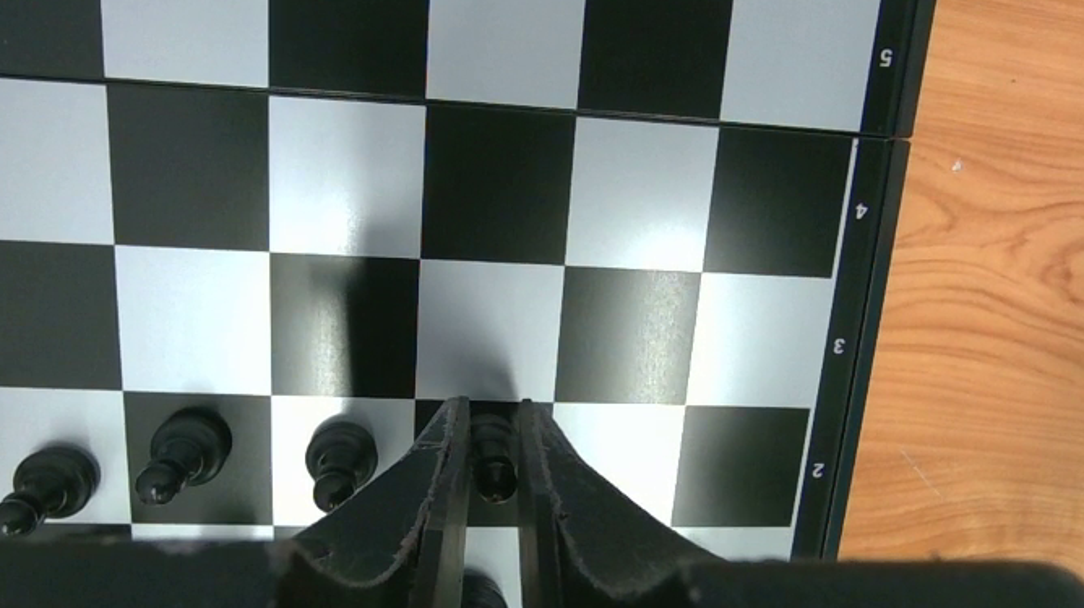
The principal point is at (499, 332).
Q: Roughly where is the black pawn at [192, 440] relative to the camera, in centimeters? Use x right, y down, z forward for the axes and give x, y, z.
A: (-6.5, 2.3, 14.9)
